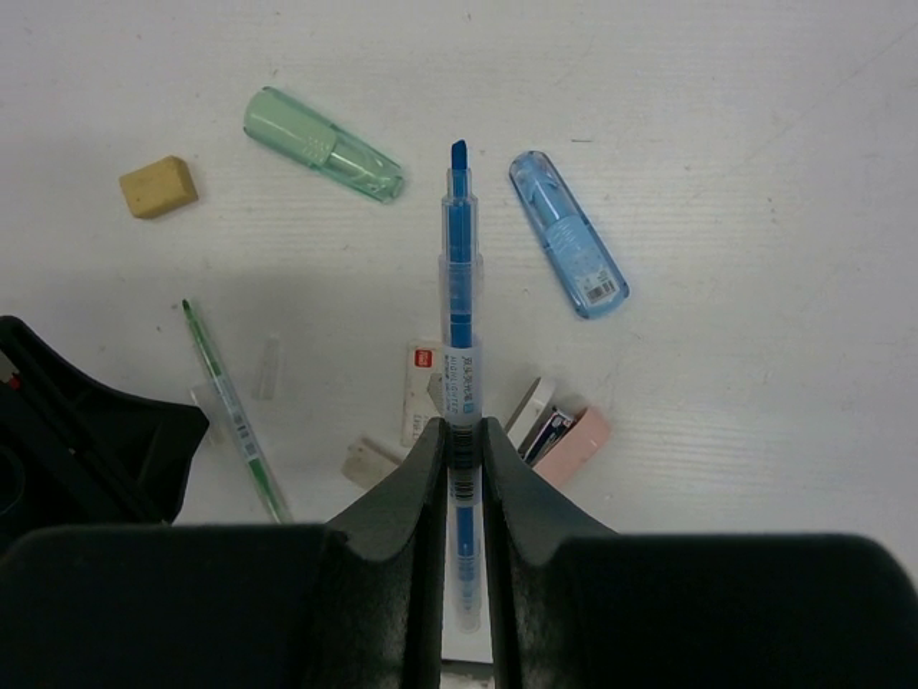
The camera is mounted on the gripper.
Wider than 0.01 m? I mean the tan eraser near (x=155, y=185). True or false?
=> true
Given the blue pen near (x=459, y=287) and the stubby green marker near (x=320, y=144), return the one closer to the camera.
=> The blue pen, I think.
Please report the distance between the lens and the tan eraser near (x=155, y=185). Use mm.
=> Around 287 mm.
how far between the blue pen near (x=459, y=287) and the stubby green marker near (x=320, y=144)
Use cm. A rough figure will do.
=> That's roughly 19 cm.
